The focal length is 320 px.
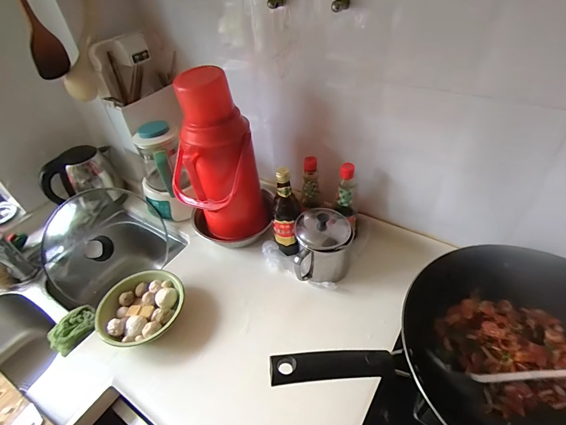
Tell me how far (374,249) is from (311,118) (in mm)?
356

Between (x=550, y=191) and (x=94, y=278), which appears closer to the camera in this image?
(x=550, y=191)

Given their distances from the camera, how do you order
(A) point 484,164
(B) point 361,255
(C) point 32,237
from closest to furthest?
(A) point 484,164 → (B) point 361,255 → (C) point 32,237

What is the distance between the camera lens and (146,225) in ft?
3.218

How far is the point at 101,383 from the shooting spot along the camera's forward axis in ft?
2.026

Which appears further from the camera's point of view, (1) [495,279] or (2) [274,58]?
(2) [274,58]

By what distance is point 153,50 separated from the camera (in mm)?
863

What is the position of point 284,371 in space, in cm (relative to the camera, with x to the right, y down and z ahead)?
(0.3, 21.0, 42.7)

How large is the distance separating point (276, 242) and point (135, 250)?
1.556 ft

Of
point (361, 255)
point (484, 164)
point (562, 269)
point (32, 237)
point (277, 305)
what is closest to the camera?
point (562, 269)

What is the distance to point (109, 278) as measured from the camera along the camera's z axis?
1041 millimetres

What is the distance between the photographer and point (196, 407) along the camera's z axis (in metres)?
0.598

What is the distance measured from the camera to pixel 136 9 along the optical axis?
80.5 centimetres

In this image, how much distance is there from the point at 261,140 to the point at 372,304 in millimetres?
525

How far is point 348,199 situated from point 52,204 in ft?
2.935

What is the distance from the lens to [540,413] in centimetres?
48.3

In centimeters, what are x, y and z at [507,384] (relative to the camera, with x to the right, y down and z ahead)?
(34.1, 26.2, 49.3)

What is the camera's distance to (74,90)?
2.555 ft

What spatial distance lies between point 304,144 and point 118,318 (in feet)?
1.906

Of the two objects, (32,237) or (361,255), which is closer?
(361,255)

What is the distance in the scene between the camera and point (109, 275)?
1.034 meters

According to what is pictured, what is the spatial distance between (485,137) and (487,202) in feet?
0.417

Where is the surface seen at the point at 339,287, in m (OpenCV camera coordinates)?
(0.129, 0.170, 0.737)
